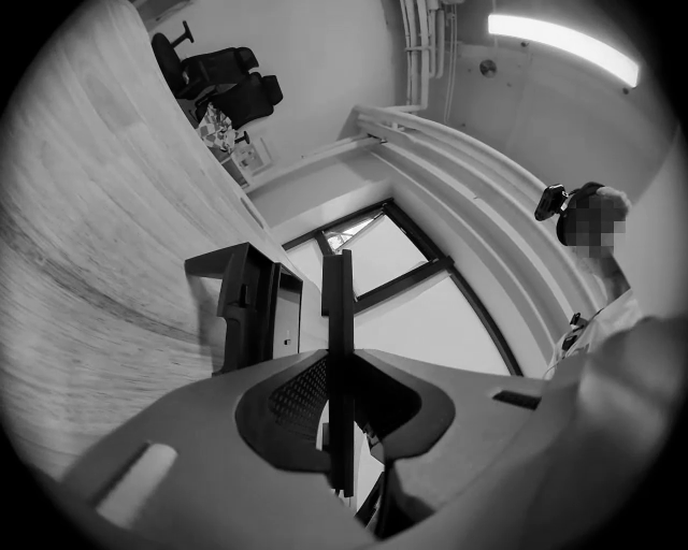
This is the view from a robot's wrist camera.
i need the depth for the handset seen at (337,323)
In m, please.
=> 0.102 m
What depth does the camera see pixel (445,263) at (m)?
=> 1.211 m
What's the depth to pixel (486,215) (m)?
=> 0.937 m
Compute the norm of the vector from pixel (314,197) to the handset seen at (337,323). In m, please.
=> 1.668 m
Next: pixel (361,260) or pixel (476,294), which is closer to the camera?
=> pixel (476,294)
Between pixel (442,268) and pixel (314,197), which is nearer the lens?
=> pixel (442,268)
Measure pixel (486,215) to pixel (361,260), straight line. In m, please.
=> 1.185 m
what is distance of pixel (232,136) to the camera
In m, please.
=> 1.158 m
